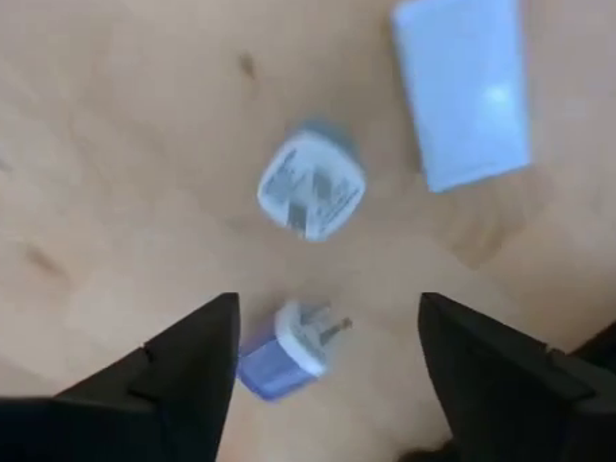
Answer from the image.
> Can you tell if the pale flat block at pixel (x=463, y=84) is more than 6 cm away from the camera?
yes
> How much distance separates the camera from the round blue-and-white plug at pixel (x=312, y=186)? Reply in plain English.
Relative to the camera, the round blue-and-white plug at pixel (x=312, y=186) sits at a depth of 14.4 cm.
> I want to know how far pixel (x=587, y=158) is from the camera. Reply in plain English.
The z-distance from the camera to pixel (x=587, y=158) is 17.1 cm.
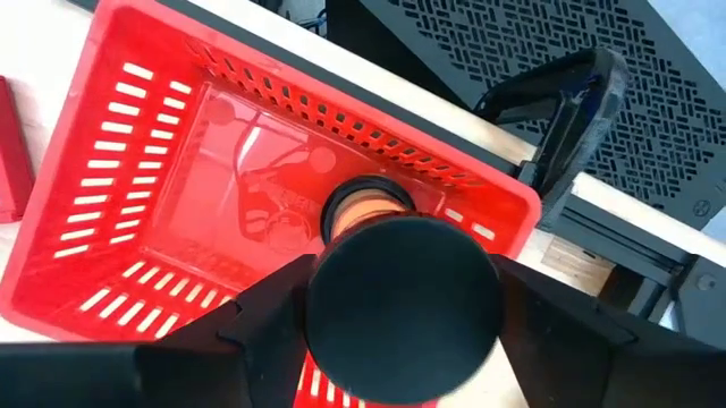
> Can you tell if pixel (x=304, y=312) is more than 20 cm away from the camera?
no
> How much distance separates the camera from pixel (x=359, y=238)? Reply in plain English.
Relative to the camera, pixel (x=359, y=238) sits at a depth of 7.7 cm.
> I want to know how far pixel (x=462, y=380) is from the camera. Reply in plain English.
The z-distance from the camera to pixel (x=462, y=380) is 8.3 cm.
